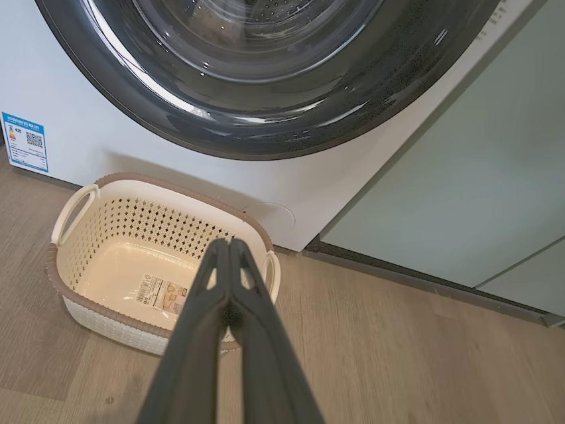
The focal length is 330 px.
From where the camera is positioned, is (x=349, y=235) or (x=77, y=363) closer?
(x=77, y=363)

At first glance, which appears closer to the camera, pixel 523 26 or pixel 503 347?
pixel 523 26

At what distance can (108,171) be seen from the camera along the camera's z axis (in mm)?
546

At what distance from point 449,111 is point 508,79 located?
7.1 centimetres

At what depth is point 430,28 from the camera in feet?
1.144

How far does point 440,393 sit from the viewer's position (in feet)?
2.314

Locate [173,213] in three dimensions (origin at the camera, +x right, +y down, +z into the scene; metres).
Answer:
(-0.188, 0.003, 0.543)

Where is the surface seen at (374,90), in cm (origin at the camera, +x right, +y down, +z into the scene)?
(10.6, -14.2, 39.7)

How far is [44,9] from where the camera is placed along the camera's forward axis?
31.5 cm

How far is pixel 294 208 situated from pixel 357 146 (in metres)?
0.166

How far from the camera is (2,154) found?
1.880 ft

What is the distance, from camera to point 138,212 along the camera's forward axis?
1.757 feet

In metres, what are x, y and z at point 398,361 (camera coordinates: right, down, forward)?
(0.231, 0.302, 0.704)

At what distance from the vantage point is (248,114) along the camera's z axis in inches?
16.67

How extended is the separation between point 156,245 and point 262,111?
0.327 meters

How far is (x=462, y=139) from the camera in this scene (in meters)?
0.500

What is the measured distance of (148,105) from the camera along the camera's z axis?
1.327ft

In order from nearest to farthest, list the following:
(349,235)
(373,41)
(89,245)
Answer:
(373,41) < (89,245) < (349,235)

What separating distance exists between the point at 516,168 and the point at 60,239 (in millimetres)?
664

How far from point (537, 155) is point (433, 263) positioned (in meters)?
0.304

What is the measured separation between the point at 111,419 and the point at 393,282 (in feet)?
2.206

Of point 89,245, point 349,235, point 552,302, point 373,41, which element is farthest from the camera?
point 552,302

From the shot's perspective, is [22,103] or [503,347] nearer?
[22,103]
